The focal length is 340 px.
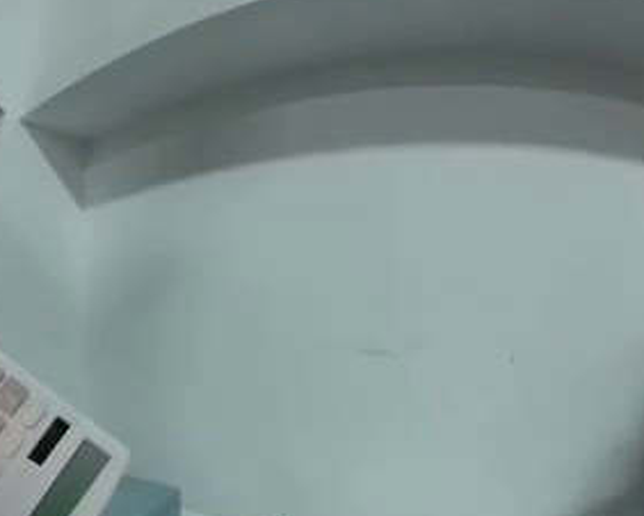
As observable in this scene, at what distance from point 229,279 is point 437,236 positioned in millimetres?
307

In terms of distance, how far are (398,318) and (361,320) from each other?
0.162 feet

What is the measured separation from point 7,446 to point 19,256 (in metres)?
0.531

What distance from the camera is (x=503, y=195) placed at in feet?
1.578

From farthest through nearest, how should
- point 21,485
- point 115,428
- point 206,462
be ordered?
point 115,428 > point 206,462 > point 21,485

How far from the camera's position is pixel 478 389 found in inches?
17.25

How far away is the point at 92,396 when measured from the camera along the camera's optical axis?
1.842ft

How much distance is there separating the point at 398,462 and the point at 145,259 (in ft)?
1.773

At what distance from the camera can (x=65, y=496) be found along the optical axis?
0.405 ft

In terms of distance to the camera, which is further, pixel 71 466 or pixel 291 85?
pixel 291 85

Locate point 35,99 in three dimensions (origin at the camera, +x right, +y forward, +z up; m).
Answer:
(-0.480, 0.509, 0.332)

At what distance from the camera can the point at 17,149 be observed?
512 mm

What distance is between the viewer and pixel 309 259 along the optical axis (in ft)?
1.696

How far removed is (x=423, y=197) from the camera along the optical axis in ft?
1.644

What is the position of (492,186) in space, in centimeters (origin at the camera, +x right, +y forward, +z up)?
(22.8, 48.6, 10.4)

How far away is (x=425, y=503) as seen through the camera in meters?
0.409

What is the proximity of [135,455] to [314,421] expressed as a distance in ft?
1.225

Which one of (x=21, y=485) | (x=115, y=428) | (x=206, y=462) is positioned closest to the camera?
(x=21, y=485)

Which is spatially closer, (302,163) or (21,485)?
(21,485)

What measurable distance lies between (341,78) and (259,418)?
0.542 metres

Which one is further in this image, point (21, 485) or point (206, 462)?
point (206, 462)

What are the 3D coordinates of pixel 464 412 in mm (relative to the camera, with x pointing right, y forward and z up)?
(201, 434, -192)

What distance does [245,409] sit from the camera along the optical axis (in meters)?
0.490
